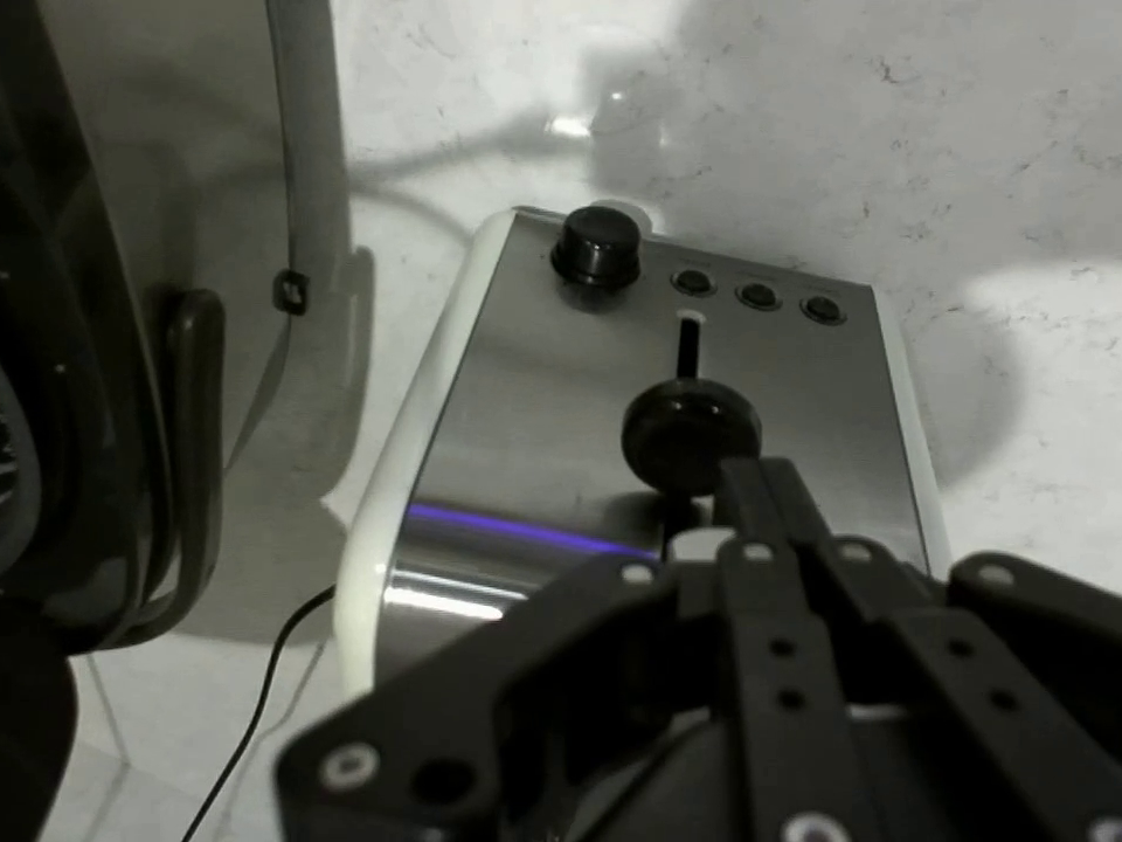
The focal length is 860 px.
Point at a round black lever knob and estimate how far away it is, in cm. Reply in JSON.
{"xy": [691, 425], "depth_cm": 19.2}
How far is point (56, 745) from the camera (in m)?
0.279
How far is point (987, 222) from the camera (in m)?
0.311
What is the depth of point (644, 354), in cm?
25.7
